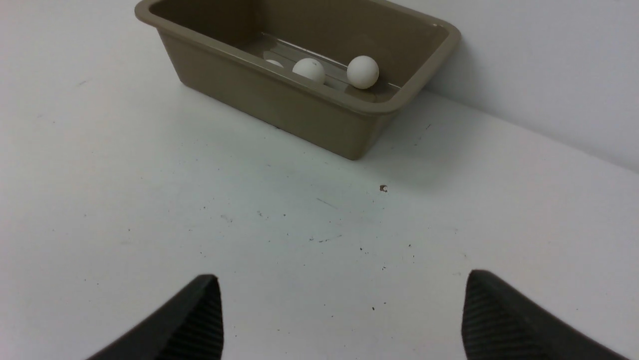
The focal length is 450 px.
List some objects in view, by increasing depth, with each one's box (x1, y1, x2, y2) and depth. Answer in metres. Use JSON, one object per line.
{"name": "brown plastic bin", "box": [135, 0, 461, 160], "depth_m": 0.427}
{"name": "white ball", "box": [293, 58, 325, 84], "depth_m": 0.531}
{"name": "white ball", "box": [347, 56, 379, 90], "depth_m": 0.553}

